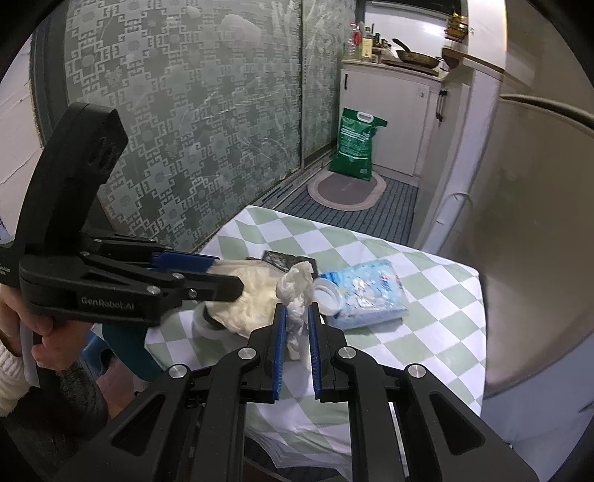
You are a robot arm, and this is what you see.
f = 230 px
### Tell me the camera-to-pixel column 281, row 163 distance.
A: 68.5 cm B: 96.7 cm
B

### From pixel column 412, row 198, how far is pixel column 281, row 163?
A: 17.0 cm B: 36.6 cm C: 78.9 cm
C

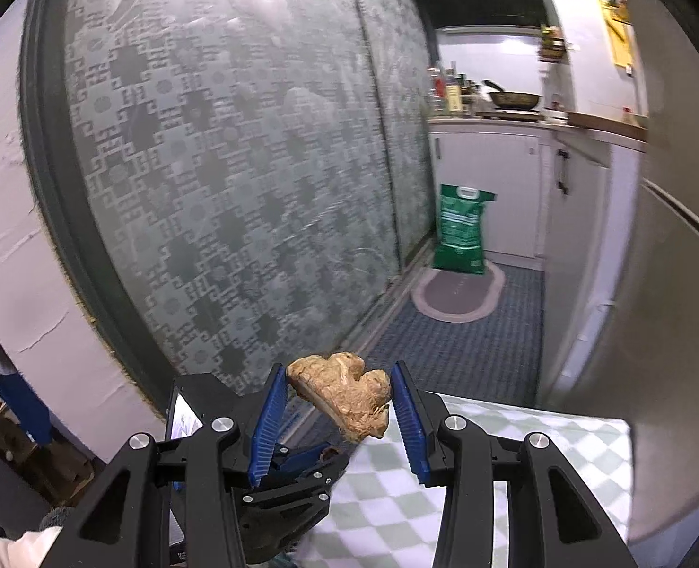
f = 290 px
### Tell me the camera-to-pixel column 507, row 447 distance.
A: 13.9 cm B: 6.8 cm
B

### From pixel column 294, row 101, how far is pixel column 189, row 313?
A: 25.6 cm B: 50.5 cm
B

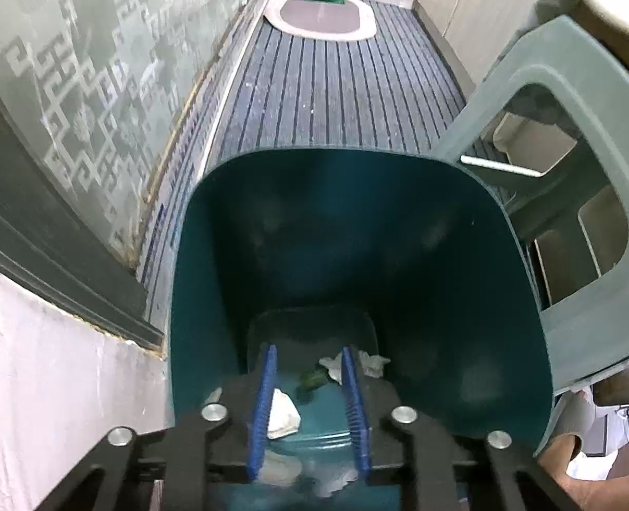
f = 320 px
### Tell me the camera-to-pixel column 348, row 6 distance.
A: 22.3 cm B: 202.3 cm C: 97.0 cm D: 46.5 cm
C

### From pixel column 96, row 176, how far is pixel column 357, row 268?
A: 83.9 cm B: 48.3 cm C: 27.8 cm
C

